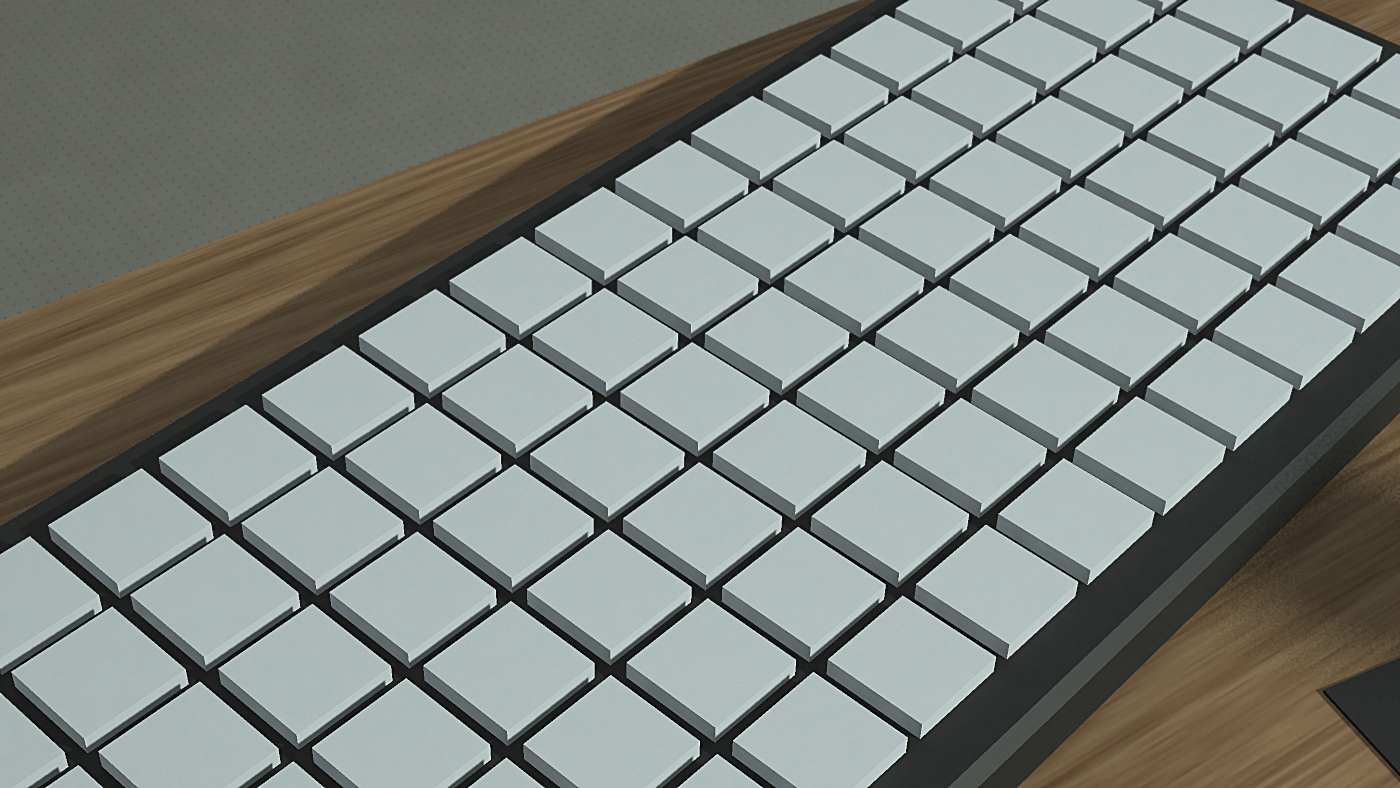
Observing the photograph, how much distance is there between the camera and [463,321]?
1.113 feet

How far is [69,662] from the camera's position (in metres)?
0.286

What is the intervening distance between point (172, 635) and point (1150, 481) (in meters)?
0.140

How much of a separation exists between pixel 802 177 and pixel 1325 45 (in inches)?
4.29

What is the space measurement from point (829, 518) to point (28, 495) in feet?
0.405

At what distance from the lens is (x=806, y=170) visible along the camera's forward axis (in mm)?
371

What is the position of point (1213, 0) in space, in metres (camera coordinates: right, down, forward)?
(0.098, -0.075, 0.415)

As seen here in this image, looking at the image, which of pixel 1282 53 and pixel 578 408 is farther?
pixel 1282 53

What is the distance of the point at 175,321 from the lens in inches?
14.32

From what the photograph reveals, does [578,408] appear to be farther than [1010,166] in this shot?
No

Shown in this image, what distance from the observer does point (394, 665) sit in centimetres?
29.1

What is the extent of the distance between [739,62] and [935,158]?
65mm

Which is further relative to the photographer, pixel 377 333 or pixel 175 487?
pixel 377 333

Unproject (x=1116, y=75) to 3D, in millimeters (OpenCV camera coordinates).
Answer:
(76, -58, 395)

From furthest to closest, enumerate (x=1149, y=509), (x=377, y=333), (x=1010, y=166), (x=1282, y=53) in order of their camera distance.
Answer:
(x=1282, y=53), (x=1010, y=166), (x=377, y=333), (x=1149, y=509)

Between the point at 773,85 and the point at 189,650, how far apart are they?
0.516 ft

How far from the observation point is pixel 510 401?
12.83 inches

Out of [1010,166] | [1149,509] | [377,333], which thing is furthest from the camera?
[1010,166]

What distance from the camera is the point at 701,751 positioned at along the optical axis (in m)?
0.281

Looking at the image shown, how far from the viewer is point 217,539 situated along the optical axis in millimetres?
303

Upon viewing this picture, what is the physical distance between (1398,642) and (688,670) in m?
0.108

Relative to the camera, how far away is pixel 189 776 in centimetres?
27.3

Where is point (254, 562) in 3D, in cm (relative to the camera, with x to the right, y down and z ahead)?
(-6.2, 2.3, 30.0)
